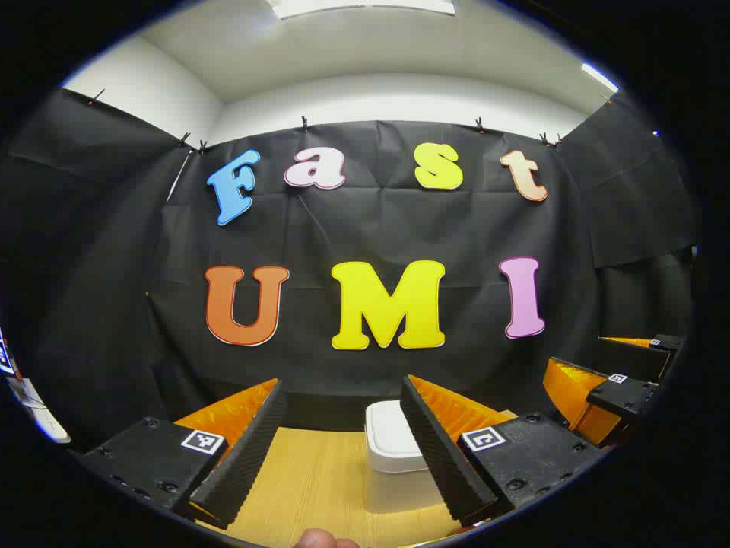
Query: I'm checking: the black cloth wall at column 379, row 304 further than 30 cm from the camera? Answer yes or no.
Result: Yes.
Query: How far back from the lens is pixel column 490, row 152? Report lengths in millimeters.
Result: Somewhere near 680 mm.
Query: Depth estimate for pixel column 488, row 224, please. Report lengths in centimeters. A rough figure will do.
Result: Close to 63 cm.
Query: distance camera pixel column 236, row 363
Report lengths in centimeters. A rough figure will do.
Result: 54 cm.
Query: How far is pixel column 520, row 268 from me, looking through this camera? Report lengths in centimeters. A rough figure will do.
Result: I'd say 60 cm.
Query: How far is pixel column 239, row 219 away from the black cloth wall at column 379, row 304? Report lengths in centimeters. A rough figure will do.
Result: About 49 cm, straight-line.
